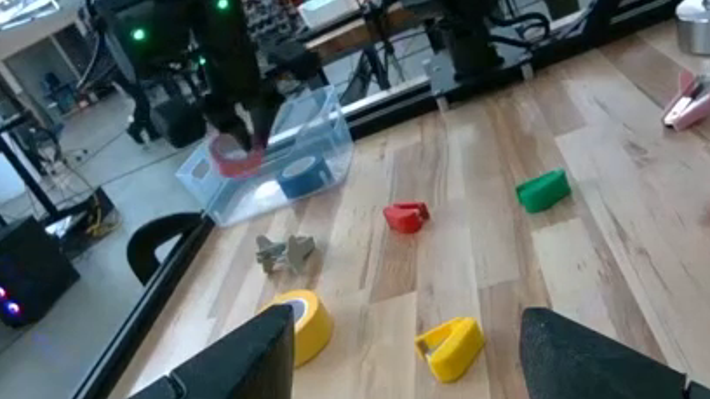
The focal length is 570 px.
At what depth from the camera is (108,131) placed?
512.9cm

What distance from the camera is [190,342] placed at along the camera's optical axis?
1.597 feet

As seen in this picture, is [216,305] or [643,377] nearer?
[643,377]

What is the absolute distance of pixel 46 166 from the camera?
473.7cm

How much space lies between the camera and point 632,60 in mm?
609

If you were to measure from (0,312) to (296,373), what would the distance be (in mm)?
3540

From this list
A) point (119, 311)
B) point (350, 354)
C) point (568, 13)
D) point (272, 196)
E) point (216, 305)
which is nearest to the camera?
point (350, 354)

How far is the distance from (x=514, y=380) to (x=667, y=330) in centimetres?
8.2

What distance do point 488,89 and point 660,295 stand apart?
0.454m

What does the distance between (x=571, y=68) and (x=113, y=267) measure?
134.96 inches

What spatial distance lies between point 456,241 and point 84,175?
4.885 m

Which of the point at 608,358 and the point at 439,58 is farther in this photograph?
the point at 439,58

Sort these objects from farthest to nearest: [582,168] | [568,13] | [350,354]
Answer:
[568,13], [582,168], [350,354]

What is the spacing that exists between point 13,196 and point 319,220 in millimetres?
4246

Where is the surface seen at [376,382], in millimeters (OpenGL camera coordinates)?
(13, -114, -342)

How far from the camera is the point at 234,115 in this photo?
60.5cm

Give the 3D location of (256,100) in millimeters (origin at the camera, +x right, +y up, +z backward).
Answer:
(-106, 105, -619)

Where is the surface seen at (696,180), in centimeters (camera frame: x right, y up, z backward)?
(23.3, 1.3, -38.1)

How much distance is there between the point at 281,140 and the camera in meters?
0.674

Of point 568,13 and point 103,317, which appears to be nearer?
point 568,13

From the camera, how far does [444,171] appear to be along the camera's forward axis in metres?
0.567

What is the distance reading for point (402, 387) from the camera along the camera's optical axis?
328 mm

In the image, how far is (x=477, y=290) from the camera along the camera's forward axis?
381 millimetres
